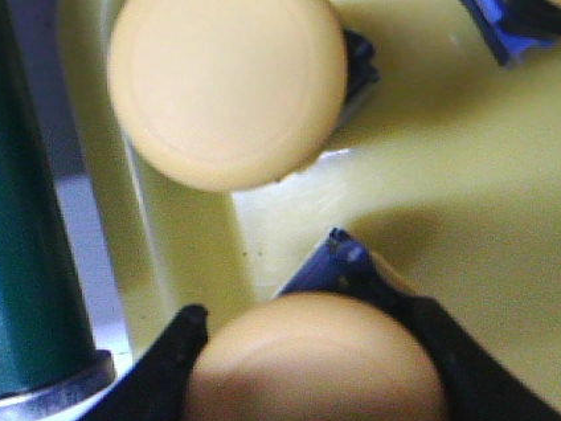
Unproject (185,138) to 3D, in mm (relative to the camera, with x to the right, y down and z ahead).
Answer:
(-15, -11, 101)

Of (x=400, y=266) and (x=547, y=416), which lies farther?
(x=400, y=266)

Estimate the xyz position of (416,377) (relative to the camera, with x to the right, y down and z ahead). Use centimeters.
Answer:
(1.8, 2.2, 8.7)

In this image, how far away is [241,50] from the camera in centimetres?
9.8

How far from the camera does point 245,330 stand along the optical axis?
9.2 cm

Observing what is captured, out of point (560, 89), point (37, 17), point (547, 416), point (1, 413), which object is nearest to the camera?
point (547, 416)

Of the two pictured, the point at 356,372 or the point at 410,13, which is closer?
the point at 356,372

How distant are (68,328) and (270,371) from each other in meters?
0.055

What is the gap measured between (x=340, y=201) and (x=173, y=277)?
0.048 metres

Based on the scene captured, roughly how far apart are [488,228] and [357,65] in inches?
2.54

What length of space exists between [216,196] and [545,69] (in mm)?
92

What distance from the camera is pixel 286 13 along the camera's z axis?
96 millimetres

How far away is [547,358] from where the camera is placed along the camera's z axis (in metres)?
0.171

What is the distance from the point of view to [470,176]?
169 millimetres

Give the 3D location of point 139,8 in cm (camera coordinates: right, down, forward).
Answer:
(-2.2, -3.2, 10.2)

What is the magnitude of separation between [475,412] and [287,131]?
0.047 metres

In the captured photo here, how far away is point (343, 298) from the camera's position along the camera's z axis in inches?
3.81

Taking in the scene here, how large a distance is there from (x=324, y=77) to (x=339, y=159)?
7.8cm

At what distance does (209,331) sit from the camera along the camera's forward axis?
0.359 feet

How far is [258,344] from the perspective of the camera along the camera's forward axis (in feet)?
0.294

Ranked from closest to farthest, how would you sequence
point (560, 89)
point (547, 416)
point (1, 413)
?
1. point (547, 416)
2. point (1, 413)
3. point (560, 89)

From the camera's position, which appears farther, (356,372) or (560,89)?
(560,89)

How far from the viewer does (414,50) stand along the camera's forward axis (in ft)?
0.549
